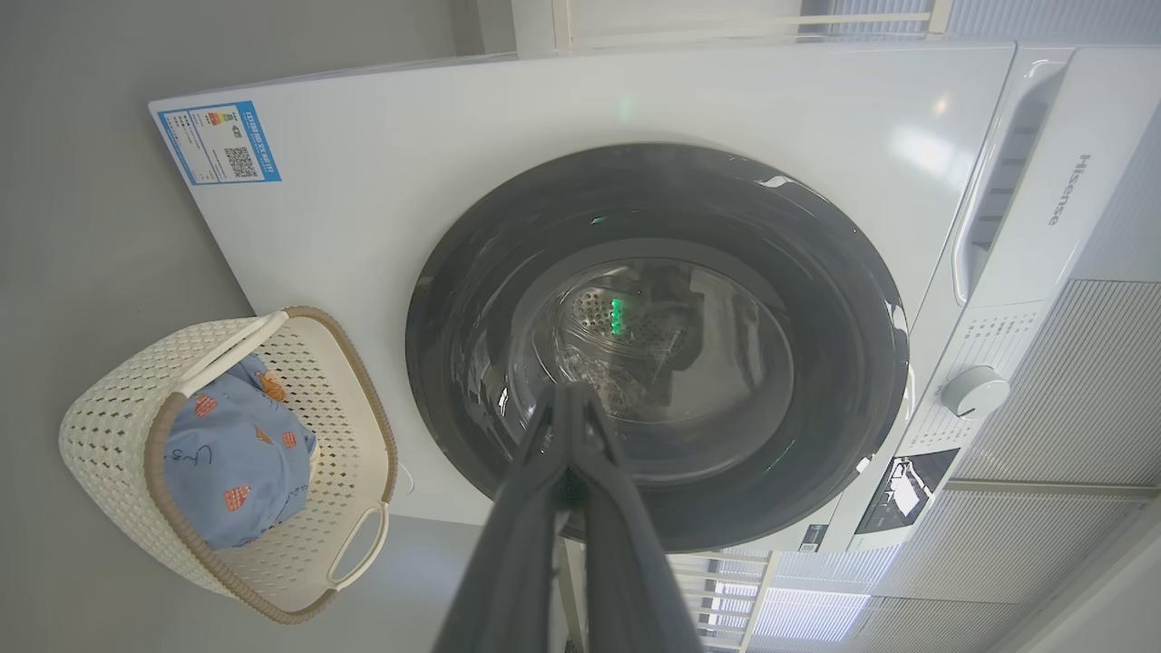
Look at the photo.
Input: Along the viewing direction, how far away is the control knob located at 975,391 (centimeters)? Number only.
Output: 38.7
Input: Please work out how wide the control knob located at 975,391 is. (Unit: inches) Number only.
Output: 1.9
